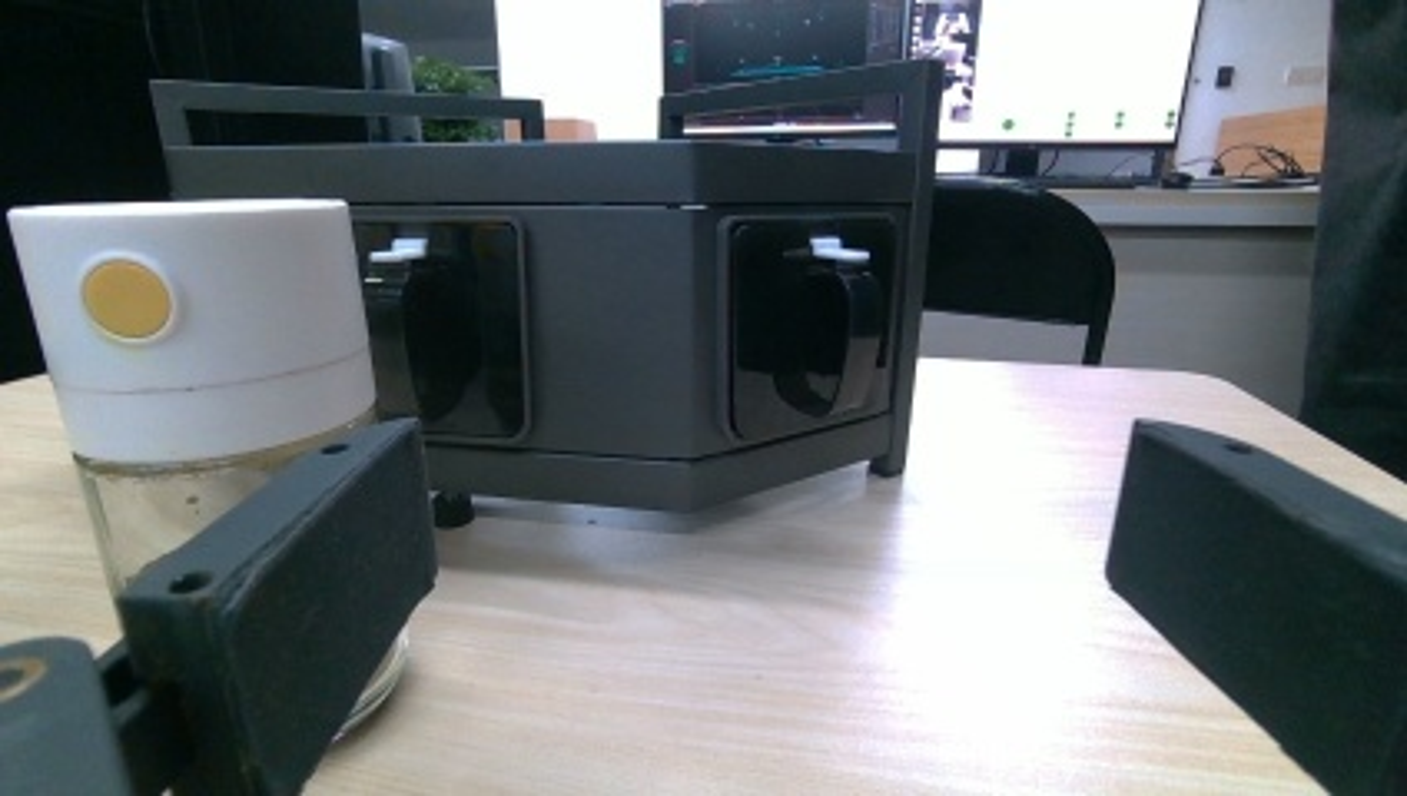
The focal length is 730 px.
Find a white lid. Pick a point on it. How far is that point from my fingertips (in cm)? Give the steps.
Where the fingertips would meet: at (760, 440), depth ≈ 11.2 cm
White lid: at (194, 293), depth ≈ 12.4 cm
Forward = object depth − fingertip depth = 12.4 − 11.2 = 1.2 cm
Right of the fingertips ≈ -9.7 cm
Down from the fingertips ≈ -2.5 cm
Total distance = √(forward² + right² + down²) = √(1.2² + (-9.7)² + (-2.5)²) = 10.1 cm
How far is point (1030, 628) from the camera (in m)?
0.209
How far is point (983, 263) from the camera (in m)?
0.923
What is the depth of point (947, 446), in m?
0.367
